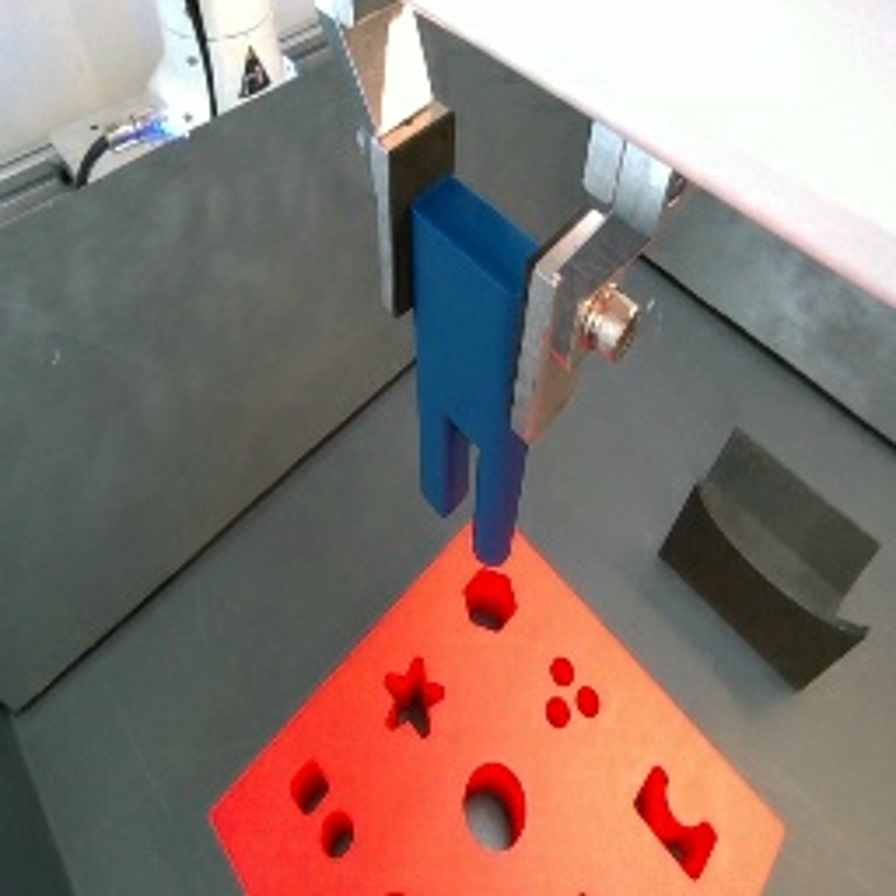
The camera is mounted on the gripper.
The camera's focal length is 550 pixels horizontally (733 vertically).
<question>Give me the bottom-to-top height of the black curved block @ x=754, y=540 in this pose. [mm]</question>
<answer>63</answer>
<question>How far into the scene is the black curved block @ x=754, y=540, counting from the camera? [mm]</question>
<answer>444</answer>
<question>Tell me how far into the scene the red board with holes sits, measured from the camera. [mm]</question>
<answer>323</answer>
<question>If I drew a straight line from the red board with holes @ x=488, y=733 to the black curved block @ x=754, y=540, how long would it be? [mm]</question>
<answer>268</answer>
